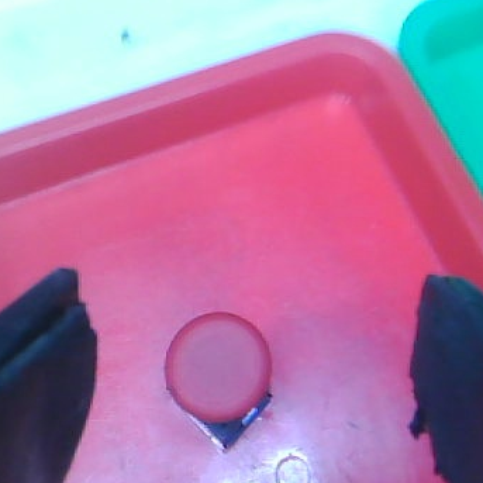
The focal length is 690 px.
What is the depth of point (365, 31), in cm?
41.5
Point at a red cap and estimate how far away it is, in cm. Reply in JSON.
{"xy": [220, 356], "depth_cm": 24.5}
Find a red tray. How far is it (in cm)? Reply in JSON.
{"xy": [285, 187], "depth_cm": 36.1}
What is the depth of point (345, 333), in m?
0.328
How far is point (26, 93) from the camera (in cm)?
38.1
